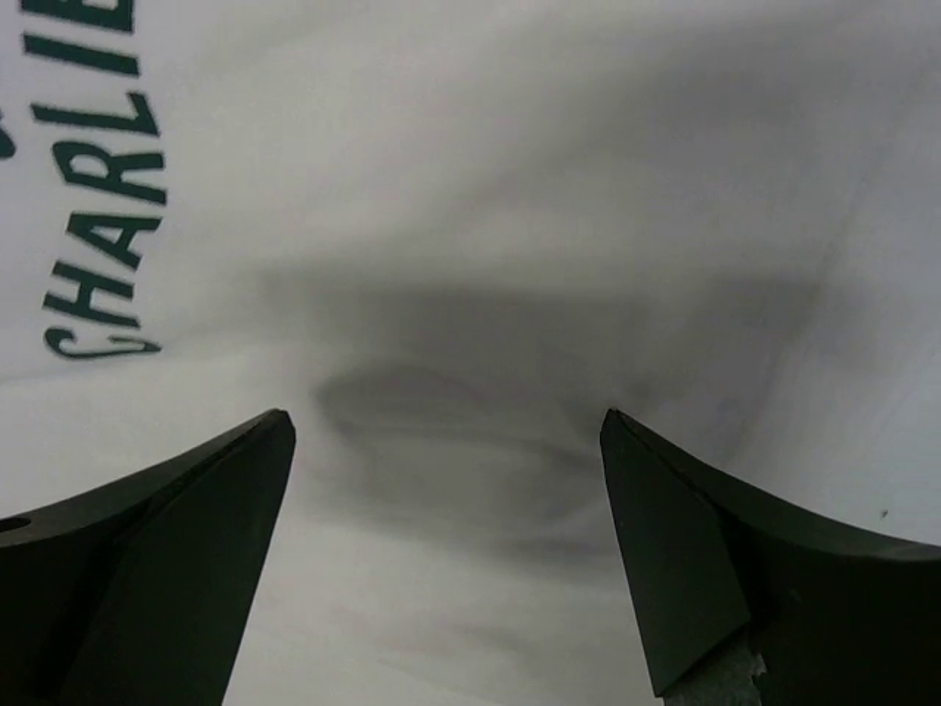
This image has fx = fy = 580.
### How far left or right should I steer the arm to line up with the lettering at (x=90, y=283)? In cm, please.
Left by 10.1 cm

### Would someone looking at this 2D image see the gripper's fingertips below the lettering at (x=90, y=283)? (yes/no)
Yes

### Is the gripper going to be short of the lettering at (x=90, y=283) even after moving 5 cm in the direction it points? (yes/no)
No

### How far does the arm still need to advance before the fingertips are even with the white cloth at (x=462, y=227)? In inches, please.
1.0 in

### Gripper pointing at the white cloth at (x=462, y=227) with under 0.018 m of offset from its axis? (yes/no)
No

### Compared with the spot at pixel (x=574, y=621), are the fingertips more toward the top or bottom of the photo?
Top

